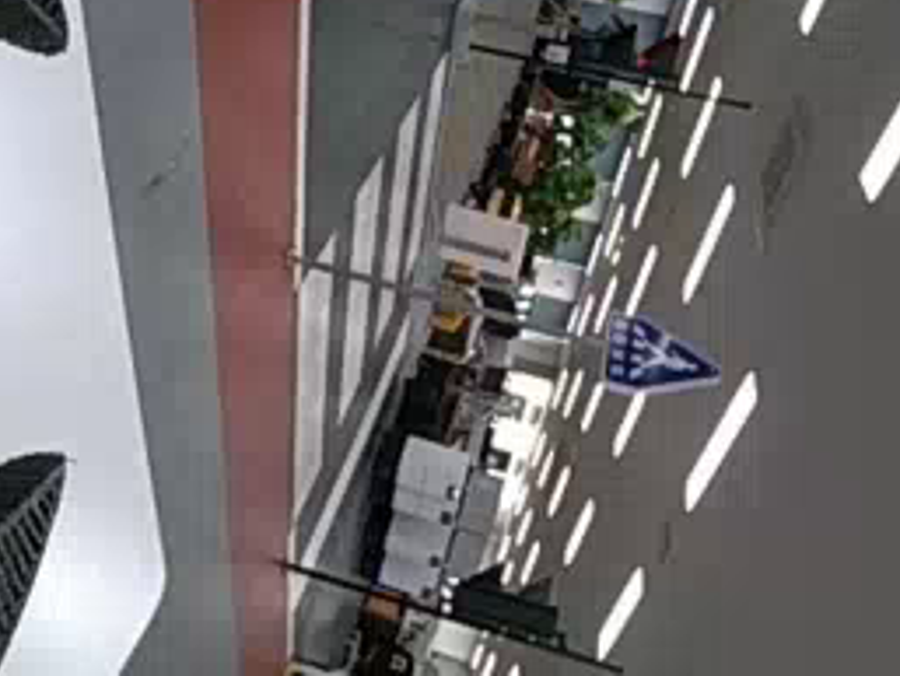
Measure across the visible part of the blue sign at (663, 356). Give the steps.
Actual size: about 45.3 cm
Opposite edges: (607, 352), (712, 361)
Apparent size = sqrt((712 - 607)^2 + (361 - 352)^2) = 105 px
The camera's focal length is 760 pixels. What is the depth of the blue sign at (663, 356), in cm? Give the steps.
Depth = focal length * actual size / apparent size = 760 * 45.3 / 105 = 327.9 cm
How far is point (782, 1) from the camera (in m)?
6.680
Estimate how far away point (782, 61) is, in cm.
627.5
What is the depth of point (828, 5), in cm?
540.5
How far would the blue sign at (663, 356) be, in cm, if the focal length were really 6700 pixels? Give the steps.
Depth = focal length * actual size / apparent size = 6700 * 45.3 / 105 = 2890.6 cm
